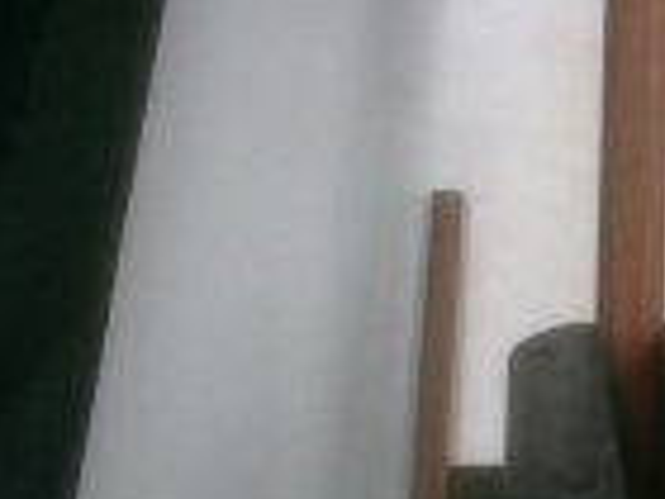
range to the surface at (368, 311) (cm)	15.9
estimated 3D distance, the surface at (368, 311) to the surface at (358, 472) (cm)	2.5
the surface at (358, 472) z-depth (cm)	15.8
camera depth of the surface at (401, 230) (cm)	15.9
camera depth of the surface at (254, 463) (cm)	15.8
deeper of the surface at (97, 54) and the surface at (130, 254)	surface at (97, 54)
